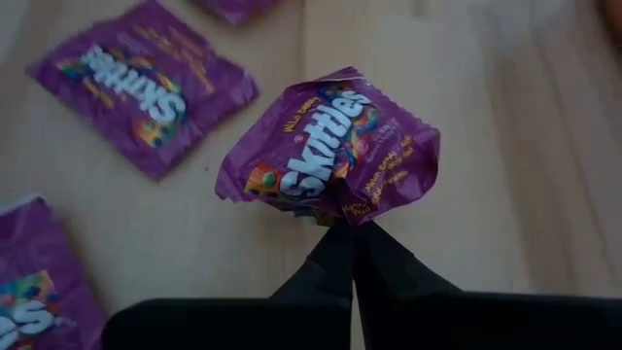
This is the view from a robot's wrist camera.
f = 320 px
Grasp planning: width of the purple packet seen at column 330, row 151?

2.5 inches

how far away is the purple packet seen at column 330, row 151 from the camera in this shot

3.7 inches

